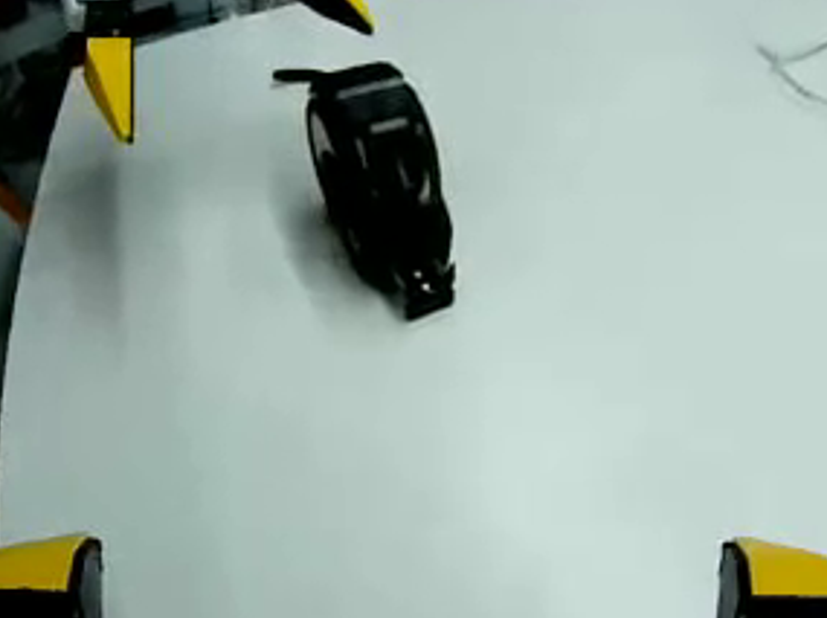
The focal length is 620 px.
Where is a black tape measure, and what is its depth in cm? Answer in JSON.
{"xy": [367, 126], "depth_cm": 24.3}
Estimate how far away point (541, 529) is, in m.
0.191
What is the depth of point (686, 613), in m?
0.161
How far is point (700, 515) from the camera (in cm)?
18.8
